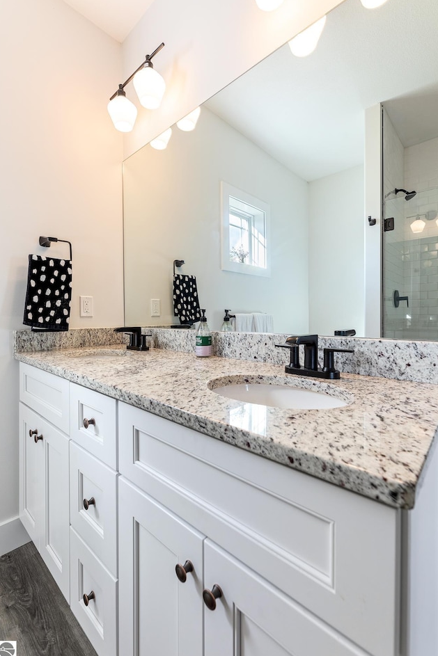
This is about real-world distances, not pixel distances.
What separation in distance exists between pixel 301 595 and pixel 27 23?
2.35 meters

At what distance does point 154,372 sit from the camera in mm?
990

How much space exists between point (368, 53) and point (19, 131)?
1.50 metres

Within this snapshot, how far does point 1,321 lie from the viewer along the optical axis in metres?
1.44

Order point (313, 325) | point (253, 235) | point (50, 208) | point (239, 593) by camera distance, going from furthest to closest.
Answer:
1. point (50, 208)
2. point (253, 235)
3. point (313, 325)
4. point (239, 593)

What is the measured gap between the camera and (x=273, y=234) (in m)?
1.19

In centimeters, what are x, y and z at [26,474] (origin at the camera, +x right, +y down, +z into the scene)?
(-86, 65, 141)

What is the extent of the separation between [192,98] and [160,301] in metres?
1.00

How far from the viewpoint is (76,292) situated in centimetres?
172

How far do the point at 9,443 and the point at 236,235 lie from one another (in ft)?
4.66

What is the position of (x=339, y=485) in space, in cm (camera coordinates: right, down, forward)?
(15, 19, 38)

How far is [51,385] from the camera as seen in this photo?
1156mm

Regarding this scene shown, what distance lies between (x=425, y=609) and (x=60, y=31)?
2527mm

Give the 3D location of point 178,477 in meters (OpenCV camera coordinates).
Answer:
(-0.08, 0.29, 0.62)

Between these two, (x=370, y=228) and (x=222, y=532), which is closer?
(x=222, y=532)

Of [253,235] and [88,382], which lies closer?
[88,382]

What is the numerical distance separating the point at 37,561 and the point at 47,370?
90 cm

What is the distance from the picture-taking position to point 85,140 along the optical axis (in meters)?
1.74

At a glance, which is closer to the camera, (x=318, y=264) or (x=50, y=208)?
(x=318, y=264)

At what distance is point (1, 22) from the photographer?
4.67 ft

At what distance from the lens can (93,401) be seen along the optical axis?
0.90 m

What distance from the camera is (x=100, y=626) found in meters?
0.88

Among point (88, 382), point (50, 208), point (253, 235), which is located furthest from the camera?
point (50, 208)
